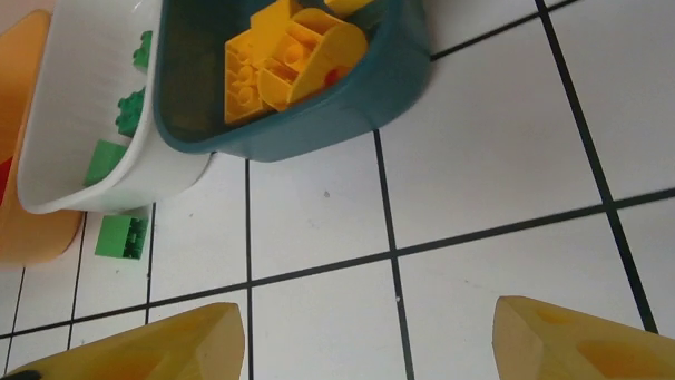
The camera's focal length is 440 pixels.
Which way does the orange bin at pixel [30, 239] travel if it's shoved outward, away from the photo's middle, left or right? left
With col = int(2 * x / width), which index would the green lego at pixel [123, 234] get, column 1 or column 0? column 0
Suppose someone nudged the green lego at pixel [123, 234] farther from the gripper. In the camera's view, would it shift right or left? left
